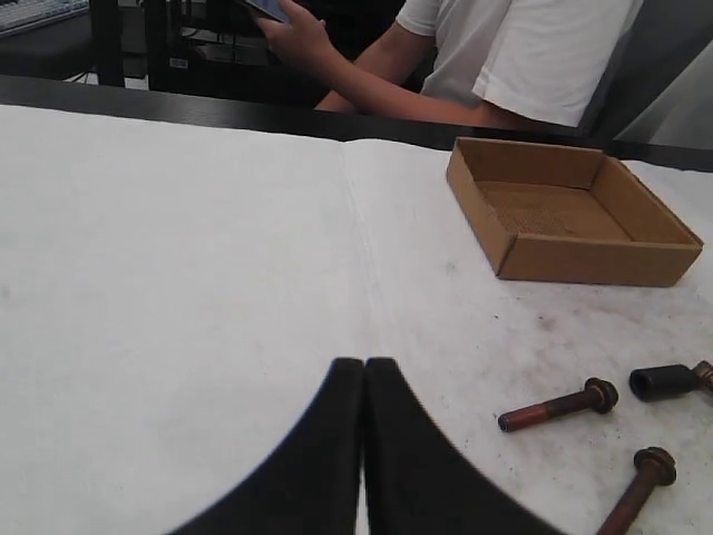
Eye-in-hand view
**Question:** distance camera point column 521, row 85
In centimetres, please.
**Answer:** Depth: 63.6cm.

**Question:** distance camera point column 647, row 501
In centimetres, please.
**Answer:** Depth: 27.6cm.

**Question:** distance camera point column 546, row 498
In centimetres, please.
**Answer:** Depth: 26.7cm.

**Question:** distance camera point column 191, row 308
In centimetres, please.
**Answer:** Depth: 32.5cm.

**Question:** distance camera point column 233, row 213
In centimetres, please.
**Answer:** Depth: 41.2cm.

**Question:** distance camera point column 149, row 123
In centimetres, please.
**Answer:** Depth: 50.3cm.

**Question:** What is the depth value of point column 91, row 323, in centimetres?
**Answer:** Its depth is about 30.2cm.

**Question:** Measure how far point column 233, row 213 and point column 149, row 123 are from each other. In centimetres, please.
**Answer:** Roughly 15.8cm.

